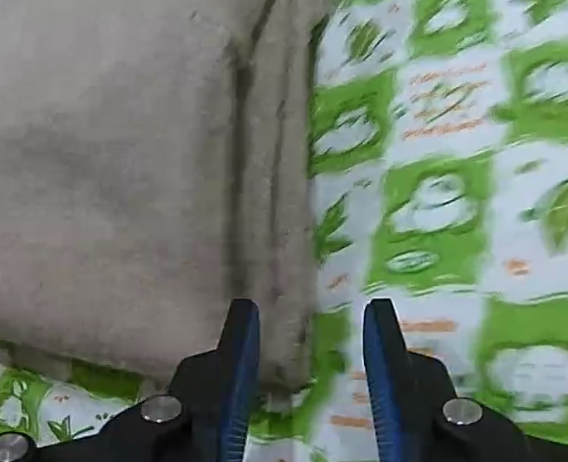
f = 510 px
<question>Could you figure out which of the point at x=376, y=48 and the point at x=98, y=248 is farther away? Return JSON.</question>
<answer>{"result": "point at x=376, y=48"}</answer>
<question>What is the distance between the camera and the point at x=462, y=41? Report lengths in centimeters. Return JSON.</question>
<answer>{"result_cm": 17.3}</answer>
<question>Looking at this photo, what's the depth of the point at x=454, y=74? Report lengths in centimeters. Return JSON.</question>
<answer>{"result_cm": 16.7}</answer>
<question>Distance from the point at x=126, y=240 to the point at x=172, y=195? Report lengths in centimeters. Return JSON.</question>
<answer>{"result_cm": 2.2}</answer>
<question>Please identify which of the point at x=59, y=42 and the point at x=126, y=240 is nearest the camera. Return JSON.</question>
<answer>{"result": "point at x=126, y=240"}</answer>
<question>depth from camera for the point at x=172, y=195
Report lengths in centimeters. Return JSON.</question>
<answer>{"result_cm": 15.6}</answer>
